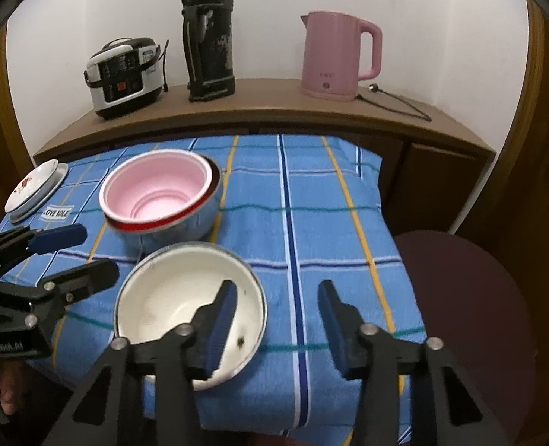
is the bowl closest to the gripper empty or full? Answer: empty
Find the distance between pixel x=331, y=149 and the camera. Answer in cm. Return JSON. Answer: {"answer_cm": 37}
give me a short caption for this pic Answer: robot gripper over bowls on a striped tablecloth
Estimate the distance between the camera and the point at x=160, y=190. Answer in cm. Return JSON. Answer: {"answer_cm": 25}
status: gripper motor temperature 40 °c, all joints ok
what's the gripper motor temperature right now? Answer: 40 °c
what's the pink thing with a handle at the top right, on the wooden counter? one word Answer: kettle
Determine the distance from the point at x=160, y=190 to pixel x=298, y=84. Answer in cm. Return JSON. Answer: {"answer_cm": 56}
